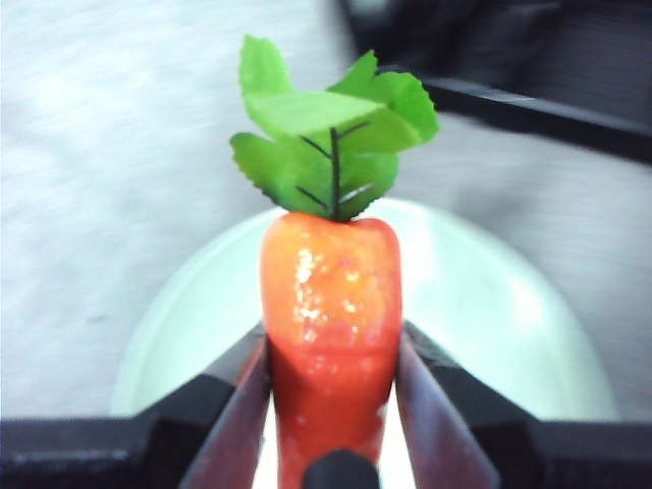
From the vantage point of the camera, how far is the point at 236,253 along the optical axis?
0.269 m

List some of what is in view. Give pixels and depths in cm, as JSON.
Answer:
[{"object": "plate", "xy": [489, 306], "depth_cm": 21.9}, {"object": "carrot", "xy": [331, 306], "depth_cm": 10.0}]

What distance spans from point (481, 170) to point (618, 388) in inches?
4.87

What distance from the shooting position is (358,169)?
0.341 ft

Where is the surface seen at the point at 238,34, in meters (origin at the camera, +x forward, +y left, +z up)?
(0.359, 0.074, 0.163)

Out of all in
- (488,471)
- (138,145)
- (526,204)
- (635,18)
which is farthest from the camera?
(138,145)

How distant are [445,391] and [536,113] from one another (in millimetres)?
208

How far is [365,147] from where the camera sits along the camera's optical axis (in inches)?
4.01

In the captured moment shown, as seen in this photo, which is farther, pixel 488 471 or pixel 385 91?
pixel 385 91

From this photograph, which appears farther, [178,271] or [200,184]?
[200,184]

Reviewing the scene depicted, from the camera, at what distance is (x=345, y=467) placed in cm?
8.9

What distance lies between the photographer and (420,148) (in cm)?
27.0

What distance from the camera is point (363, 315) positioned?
10.1 cm

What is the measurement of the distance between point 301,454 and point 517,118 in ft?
0.707

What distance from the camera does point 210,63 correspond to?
0.352m

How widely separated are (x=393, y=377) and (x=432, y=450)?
0.087ft

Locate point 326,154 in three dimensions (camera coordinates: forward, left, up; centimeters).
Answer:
(10.2, 0.2, 2.0)

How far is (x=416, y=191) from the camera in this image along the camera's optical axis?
0.845 feet
